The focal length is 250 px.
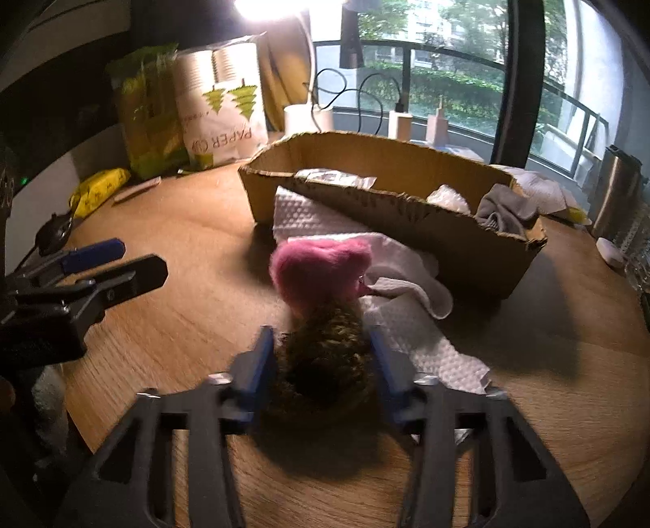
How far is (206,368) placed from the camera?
145mm

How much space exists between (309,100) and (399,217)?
374 mm

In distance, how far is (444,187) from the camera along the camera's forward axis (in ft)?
0.666

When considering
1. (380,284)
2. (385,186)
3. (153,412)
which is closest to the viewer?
(153,412)

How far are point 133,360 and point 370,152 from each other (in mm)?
312

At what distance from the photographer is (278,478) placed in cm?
9.7

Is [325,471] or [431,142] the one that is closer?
[325,471]

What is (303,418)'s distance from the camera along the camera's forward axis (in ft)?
0.349

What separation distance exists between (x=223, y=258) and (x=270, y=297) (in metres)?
0.069

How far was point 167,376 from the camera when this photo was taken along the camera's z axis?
138 millimetres

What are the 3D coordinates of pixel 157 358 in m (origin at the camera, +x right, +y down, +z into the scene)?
(-0.121, 0.069, 0.147)

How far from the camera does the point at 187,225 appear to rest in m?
0.260

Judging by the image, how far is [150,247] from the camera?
235 millimetres

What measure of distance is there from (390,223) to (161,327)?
193 millimetres

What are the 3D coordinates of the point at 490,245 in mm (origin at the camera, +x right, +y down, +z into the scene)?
(115, -14, 141)

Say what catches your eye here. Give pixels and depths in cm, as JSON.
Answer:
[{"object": "dark fuzzy toy", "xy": [325, 362], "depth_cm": 10.8}, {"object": "grey cloth", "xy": [504, 211], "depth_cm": 17.8}, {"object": "torn cardboard box", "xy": [366, 211], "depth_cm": 17.2}]

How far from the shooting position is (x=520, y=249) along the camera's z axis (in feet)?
0.426
